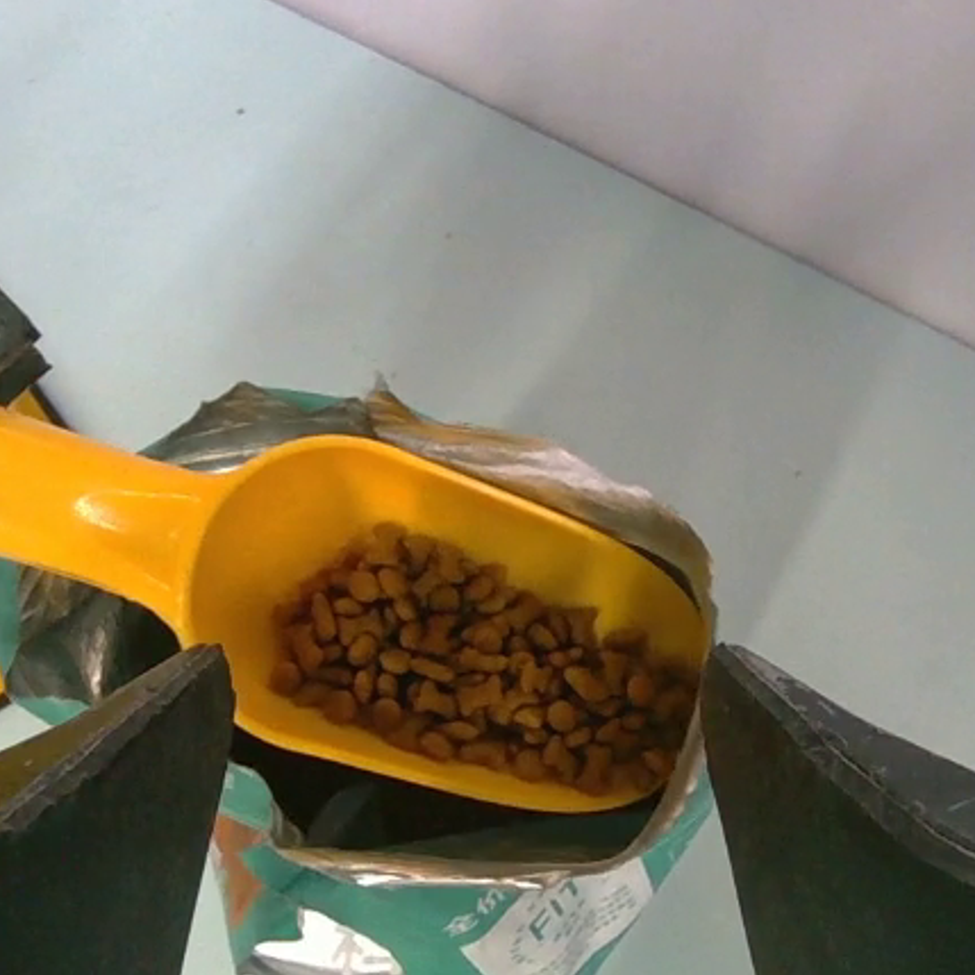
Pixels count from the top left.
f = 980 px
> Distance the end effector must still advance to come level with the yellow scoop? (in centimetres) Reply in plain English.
2.0cm more.
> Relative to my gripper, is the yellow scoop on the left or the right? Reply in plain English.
Left.
